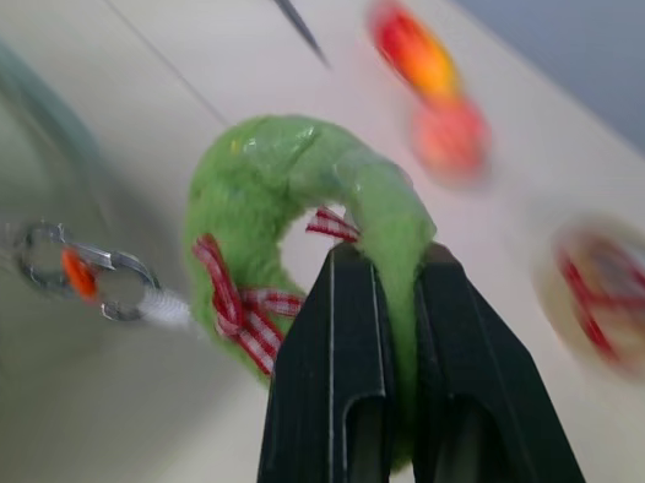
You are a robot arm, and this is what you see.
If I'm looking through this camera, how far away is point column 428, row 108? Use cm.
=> 43.8 cm.
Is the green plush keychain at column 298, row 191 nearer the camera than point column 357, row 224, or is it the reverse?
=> Point column 357, row 224.
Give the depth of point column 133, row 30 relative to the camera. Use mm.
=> 393 mm.
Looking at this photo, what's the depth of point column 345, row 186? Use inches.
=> 4.0 in.
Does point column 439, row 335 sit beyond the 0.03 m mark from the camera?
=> Yes.
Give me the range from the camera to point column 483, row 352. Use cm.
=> 6.3 cm.
